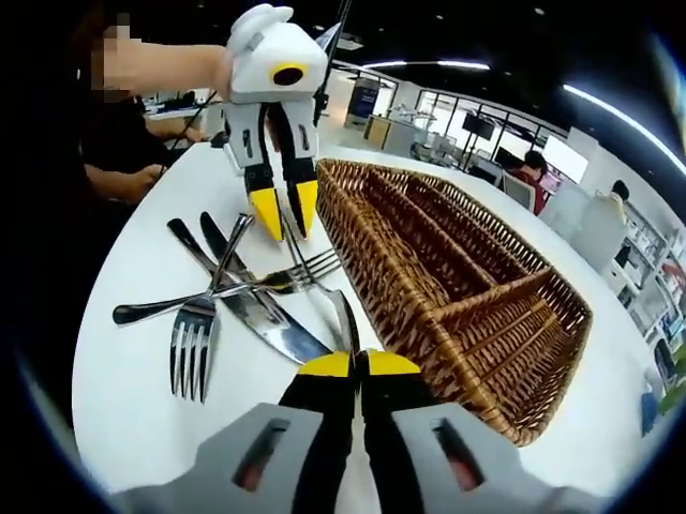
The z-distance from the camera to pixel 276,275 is 17 cm.
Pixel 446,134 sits 492 cm from the camera.
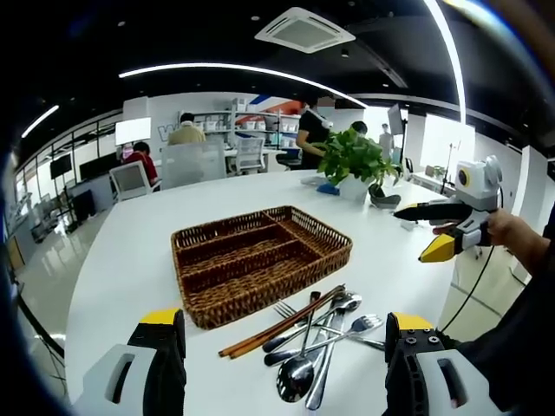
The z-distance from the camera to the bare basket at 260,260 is 35 cm.
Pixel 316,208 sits 69 cm from the camera.
